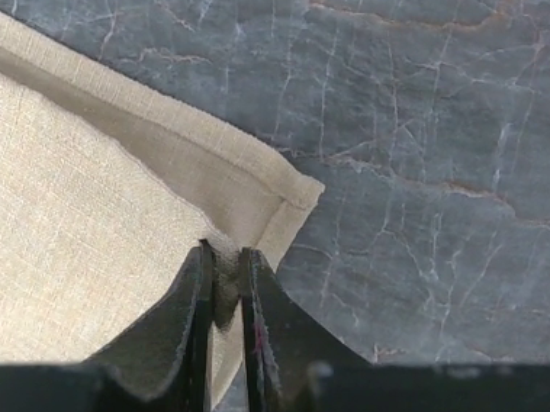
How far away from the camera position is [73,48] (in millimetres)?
174

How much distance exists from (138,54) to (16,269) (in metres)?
0.081

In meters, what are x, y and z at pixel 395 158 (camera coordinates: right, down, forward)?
(0.040, -0.016, 0.194)

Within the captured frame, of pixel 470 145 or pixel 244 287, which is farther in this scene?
pixel 470 145

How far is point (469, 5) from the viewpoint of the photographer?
0.187m

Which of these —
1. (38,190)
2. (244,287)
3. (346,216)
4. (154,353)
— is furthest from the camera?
(346,216)

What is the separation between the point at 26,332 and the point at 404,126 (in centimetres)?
14.4

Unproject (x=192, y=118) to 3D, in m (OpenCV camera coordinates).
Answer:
(-0.027, -0.028, 0.181)

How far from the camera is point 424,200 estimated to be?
199mm

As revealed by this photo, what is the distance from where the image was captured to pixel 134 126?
0.178 metres

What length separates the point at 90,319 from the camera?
0.608ft

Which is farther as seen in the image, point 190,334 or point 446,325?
point 446,325

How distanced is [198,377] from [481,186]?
0.156 metres

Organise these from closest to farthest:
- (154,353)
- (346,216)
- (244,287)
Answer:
(154,353) → (244,287) → (346,216)

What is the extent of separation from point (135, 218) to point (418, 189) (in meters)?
0.096

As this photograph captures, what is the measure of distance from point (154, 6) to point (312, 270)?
102 mm

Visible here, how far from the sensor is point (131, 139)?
0.178 meters

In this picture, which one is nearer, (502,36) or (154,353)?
(154,353)

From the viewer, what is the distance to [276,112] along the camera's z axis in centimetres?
18.6

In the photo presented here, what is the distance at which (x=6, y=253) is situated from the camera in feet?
0.589

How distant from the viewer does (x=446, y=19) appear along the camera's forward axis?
187 millimetres

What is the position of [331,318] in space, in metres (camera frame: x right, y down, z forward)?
(0.020, 0.040, 0.204)

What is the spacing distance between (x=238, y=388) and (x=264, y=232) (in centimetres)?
5.9
